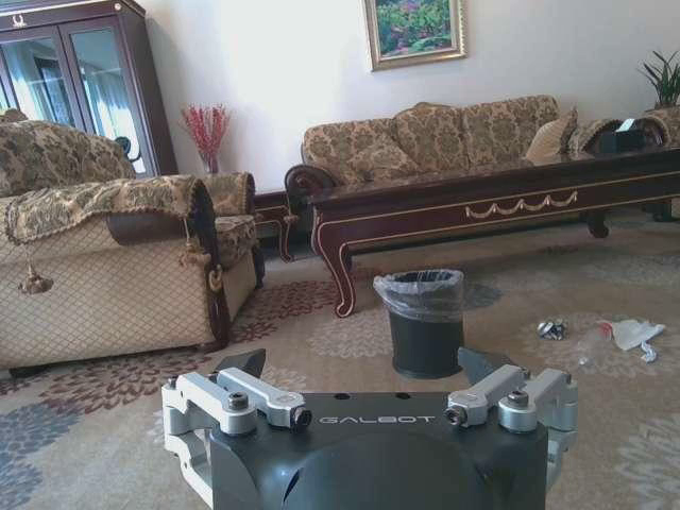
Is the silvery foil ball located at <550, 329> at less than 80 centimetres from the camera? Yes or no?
No
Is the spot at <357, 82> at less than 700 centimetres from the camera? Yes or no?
Yes
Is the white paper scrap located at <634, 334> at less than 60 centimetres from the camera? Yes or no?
No
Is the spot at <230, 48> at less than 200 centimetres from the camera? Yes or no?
No
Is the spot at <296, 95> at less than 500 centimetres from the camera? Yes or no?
Yes
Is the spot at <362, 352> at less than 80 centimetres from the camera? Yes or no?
No
